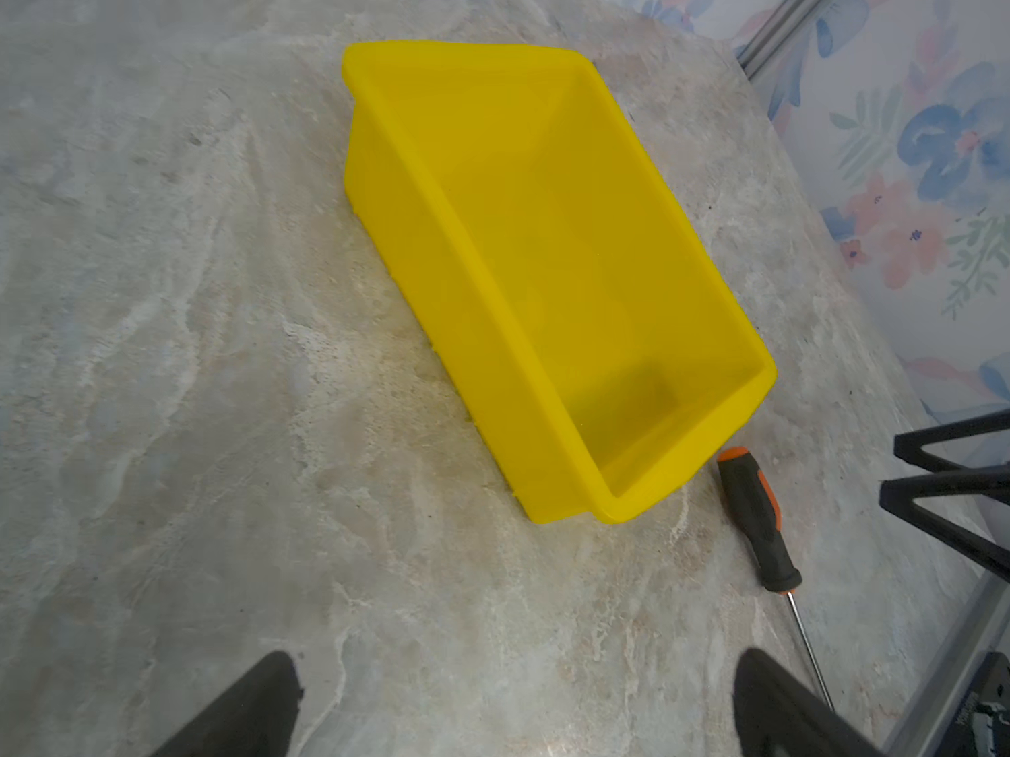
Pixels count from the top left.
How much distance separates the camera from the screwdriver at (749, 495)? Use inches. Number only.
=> 12.3
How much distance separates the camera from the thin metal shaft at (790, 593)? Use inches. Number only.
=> 13.0
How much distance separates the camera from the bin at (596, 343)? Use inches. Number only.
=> 12.5
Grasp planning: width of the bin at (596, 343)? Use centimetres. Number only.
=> 24.3
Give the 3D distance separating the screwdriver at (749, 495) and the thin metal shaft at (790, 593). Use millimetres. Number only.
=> 82
